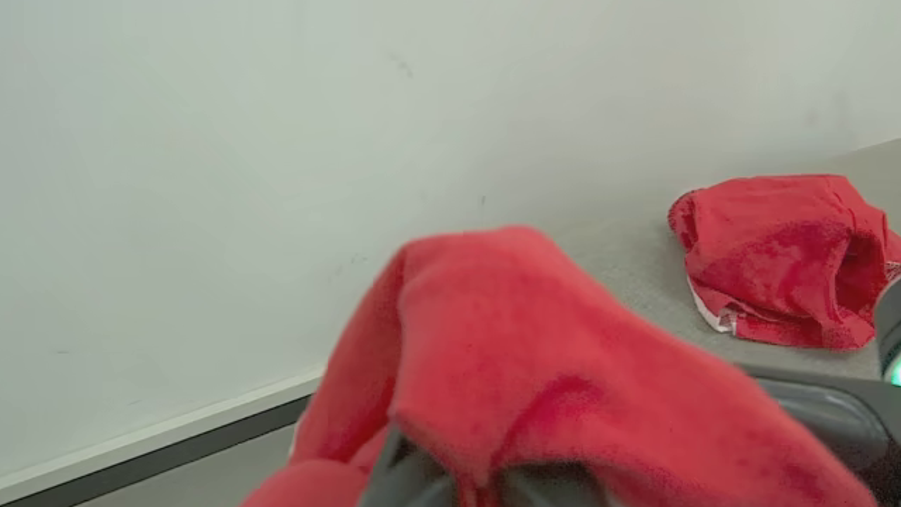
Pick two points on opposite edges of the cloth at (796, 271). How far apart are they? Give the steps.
Actual size ≈ 13.5 cm
Opposite edges: (796, 176), (796, 345)
Size in pixels = 345 − 176 = 169 px
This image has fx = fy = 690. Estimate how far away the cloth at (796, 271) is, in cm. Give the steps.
Distance from the camera = focal length × actual size / size in pixels = 690 × 13.5 / 169 = 55.1 cm
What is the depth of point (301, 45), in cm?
62.1
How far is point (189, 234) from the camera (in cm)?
65.0
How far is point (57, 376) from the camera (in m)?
0.641
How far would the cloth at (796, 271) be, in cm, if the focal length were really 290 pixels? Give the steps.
Distance from the camera = focal length × actual size / size in pixels = 290 × 13.5 / 169 = 23.2 cm
